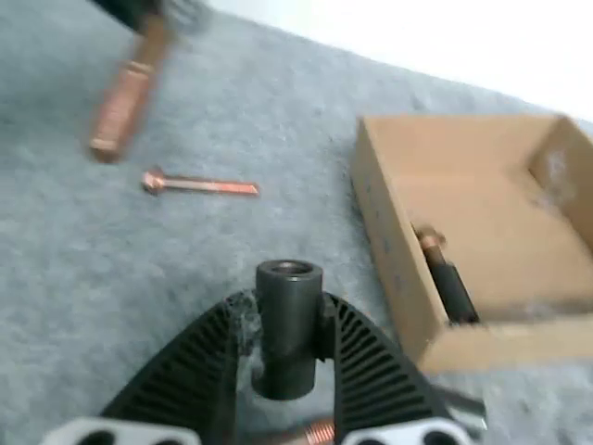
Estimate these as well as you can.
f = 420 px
**What's the depth of the spot at (207, 144) in this frame in mm? Roughly is fine. Say it as you would aloud.**
Three hundred twenty-three millimetres

**distance camera the spot at (85, 283)
Measure in mm. Roughly is fine. Say it as you would aloud.**
Two hundred twenty-nine millimetres

**Can you tell how far the dark sleeve at (286, 283) is from the camera in mm? Roughly is fine. Say it as you would aloud.**
One hundred eight millimetres

**Camera-to-spot at (46, 38) range in mm? Roughly is fine. Say it as you would aloud.**
Four hundred nineteen millimetres

